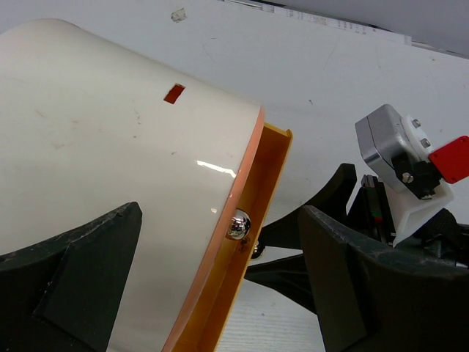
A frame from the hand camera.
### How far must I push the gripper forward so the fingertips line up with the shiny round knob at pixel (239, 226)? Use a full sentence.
The approach depth from the fingertips to the shiny round knob at pixel (239, 226) is about 1.9 centimetres.

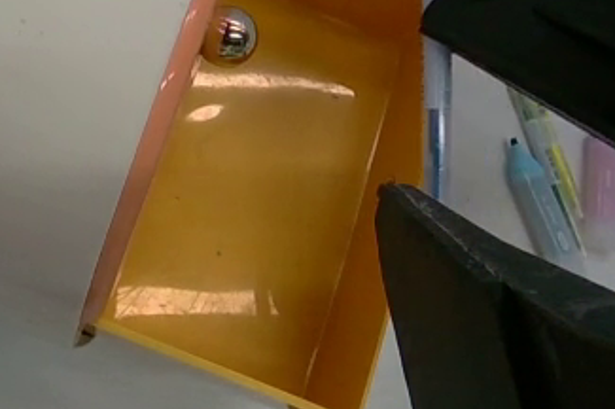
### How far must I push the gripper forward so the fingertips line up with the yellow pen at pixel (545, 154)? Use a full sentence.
The approach depth from the fingertips to the yellow pen at pixel (545, 154) is about 22.9 centimetres.

